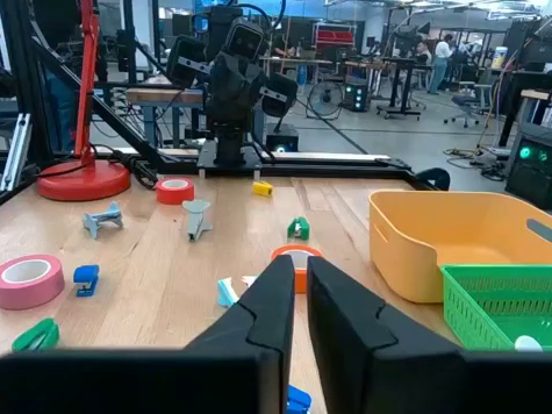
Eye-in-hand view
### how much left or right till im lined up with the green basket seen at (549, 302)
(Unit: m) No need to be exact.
Probably 0.27 meters right.

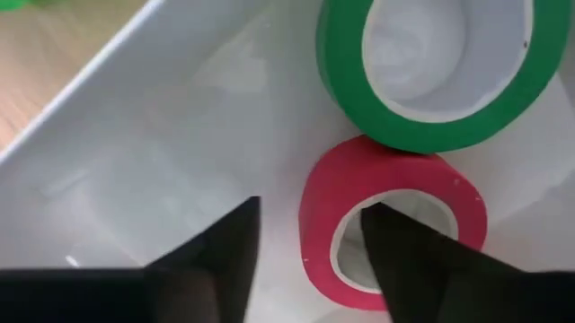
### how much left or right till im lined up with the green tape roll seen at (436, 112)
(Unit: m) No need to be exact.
Probably 0.03 meters right.

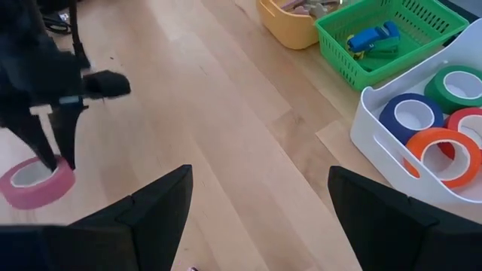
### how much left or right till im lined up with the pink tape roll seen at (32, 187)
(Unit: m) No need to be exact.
Probably 0.25 meters left.

